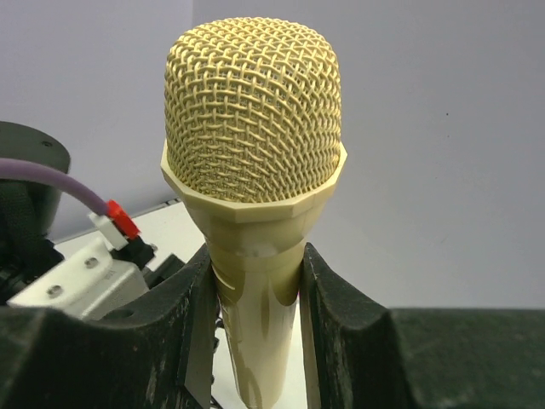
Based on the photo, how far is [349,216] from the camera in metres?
0.62

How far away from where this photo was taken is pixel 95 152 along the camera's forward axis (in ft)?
2.43

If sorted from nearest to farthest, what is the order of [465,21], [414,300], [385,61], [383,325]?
[383,325] < [465,21] < [385,61] < [414,300]

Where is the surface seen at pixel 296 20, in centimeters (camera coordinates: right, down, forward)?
(3.8, -31.9, 56.9)

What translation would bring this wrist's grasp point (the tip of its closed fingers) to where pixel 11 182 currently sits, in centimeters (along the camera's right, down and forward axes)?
(-13.0, -3.2, 2.2)

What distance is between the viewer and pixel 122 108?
730mm

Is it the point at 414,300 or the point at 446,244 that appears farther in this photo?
the point at 414,300

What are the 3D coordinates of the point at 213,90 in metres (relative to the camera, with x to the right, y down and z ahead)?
(-0.012, -0.023, 0.067)

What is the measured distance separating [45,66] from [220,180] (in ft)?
2.25

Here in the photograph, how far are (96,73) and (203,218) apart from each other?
2.329 feet

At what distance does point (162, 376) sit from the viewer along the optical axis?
0.07 meters

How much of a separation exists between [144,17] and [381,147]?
531 millimetres

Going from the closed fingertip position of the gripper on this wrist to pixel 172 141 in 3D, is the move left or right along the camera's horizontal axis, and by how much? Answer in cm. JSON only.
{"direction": "left", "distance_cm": 1.8}

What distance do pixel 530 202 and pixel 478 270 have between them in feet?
0.41

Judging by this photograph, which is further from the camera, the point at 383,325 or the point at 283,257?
the point at 283,257

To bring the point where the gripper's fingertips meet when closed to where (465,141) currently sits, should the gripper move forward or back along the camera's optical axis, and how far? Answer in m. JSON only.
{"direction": "forward", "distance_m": 0.306}

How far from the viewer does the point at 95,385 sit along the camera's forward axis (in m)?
0.05

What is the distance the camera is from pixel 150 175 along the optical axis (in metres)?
0.89

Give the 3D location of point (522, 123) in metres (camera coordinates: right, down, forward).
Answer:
(0.305, -0.101, 0.406)

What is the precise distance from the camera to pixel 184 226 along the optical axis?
2.856 ft

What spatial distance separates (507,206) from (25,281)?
530 millimetres

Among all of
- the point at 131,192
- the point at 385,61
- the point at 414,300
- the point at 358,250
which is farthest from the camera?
the point at 131,192

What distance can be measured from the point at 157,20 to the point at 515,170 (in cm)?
69.6

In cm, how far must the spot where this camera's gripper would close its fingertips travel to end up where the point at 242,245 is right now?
6.3

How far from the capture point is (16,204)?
180 mm

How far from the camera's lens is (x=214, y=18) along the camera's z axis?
694mm
